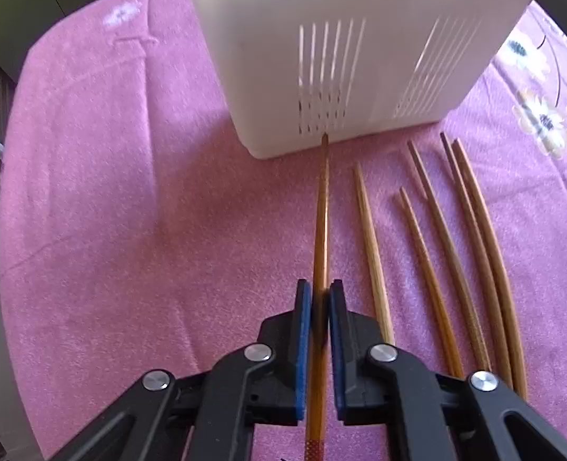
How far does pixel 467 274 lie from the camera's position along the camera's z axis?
16.1 centimetres

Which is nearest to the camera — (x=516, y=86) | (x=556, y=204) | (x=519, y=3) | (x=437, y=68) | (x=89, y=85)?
(x=519, y=3)

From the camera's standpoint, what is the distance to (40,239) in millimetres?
181

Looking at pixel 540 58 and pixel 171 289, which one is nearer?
pixel 171 289

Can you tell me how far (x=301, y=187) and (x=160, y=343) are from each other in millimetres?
117

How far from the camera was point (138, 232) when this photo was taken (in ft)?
0.583

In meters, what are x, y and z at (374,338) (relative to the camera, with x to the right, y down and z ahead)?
(0.026, 0.032, 0.089)

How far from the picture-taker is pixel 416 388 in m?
0.065

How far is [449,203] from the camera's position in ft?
0.563

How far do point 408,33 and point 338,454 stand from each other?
0.656 ft

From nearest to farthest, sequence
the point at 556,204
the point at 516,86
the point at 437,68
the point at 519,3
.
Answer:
1. the point at 519,3
2. the point at 437,68
3. the point at 556,204
4. the point at 516,86

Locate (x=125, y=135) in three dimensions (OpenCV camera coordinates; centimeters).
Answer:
(-11.0, -6.2, 19.6)

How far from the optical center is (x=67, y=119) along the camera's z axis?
20.5 centimetres

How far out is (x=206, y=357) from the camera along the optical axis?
0.158 m

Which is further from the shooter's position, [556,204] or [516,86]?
[516,86]

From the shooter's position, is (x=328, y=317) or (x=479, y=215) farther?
(x=479, y=215)

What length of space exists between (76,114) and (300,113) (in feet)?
0.613

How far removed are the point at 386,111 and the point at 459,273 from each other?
0.098m

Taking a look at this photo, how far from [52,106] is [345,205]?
25.4cm

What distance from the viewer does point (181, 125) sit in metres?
0.194

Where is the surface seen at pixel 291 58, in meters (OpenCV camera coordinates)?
(0.002, -0.061, 0.104)

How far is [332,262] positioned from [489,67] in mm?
204

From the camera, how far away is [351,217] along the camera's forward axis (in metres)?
0.173
